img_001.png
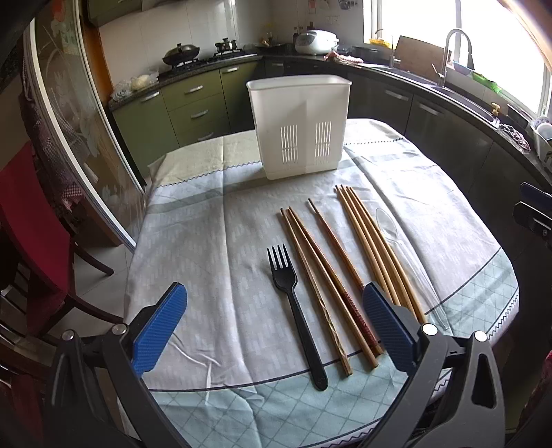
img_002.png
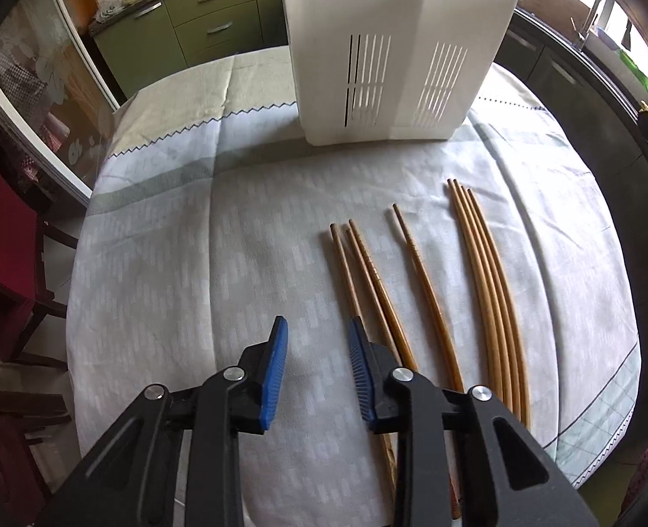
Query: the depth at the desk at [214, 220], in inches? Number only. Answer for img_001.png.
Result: 12.0
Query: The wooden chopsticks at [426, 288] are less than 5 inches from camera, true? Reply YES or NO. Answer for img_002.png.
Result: NO
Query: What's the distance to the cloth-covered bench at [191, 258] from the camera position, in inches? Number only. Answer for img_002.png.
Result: 6.4
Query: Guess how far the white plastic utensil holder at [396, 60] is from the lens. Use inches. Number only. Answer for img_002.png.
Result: 4.7
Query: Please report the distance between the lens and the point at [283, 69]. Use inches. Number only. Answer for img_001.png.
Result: 49.5
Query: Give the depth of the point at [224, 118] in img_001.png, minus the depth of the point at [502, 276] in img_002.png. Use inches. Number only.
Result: 57.2
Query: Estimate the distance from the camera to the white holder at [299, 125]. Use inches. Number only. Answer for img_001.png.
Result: 10.9
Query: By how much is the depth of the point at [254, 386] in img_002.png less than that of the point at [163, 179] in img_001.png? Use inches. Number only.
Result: 12.1
